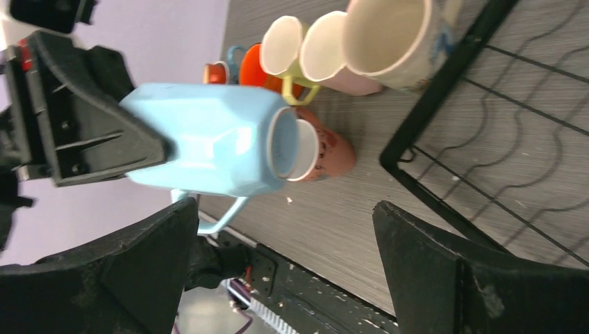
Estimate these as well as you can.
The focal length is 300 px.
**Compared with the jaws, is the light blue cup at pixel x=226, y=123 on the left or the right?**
left

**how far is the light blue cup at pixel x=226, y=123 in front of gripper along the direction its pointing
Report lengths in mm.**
Around 44 mm to go.

